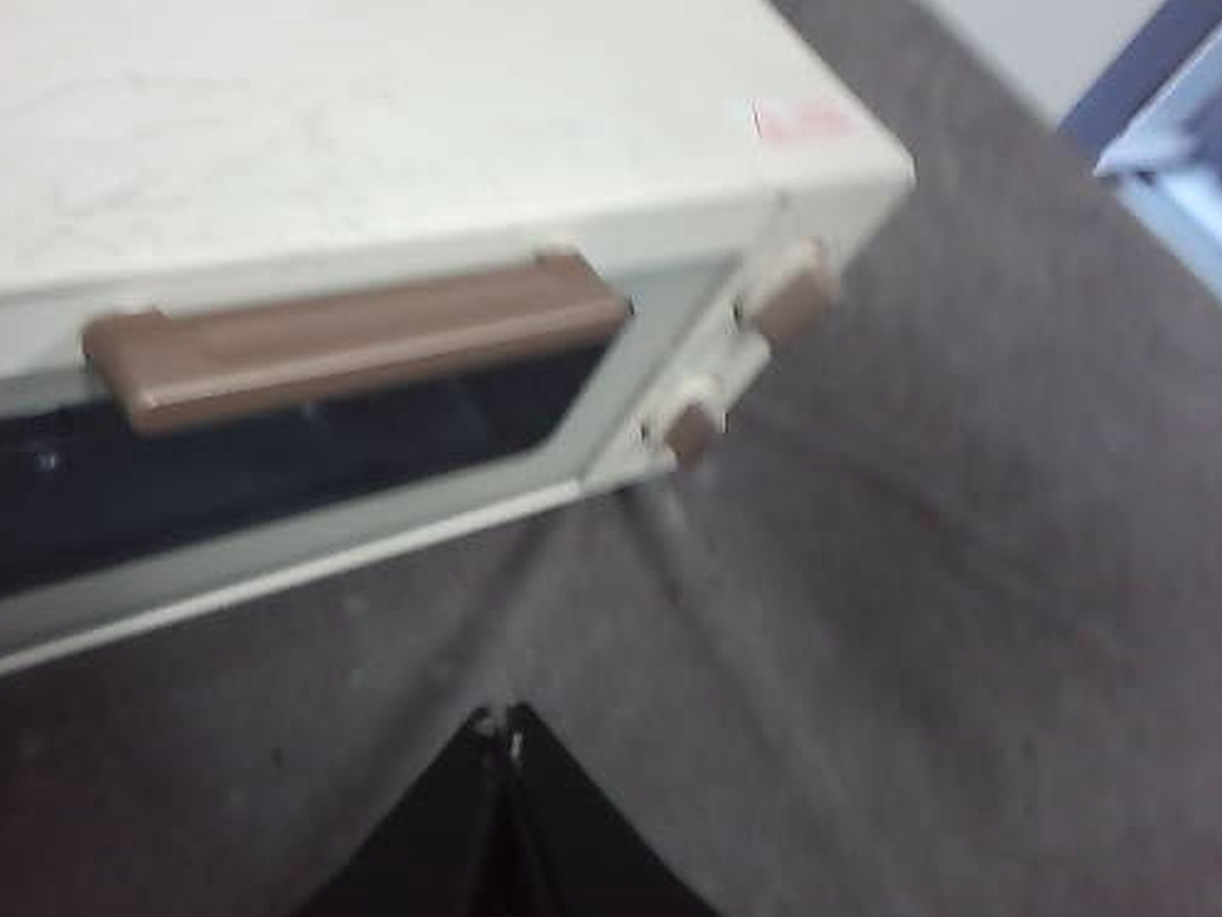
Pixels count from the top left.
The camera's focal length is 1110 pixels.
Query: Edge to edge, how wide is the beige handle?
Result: 1.0 inches
